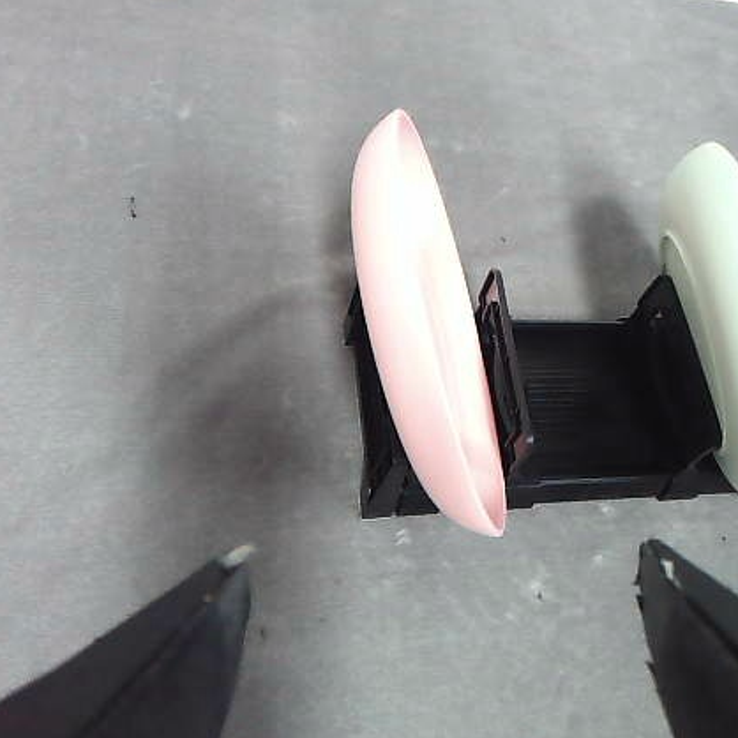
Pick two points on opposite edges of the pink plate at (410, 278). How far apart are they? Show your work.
Actual size: about 16.7 cm
Edges: (375, 127), (468, 528)
Apparent size = sqrt((468 - 375)^2 + (528 - 127)^2) = 412 px
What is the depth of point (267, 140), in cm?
53.2
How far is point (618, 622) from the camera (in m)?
0.437
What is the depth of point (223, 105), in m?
0.537
